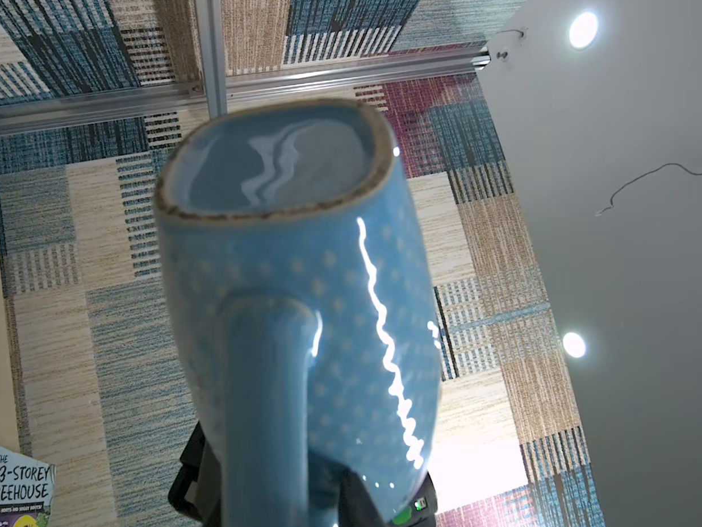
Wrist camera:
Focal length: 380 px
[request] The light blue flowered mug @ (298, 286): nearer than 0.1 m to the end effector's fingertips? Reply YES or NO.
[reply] YES
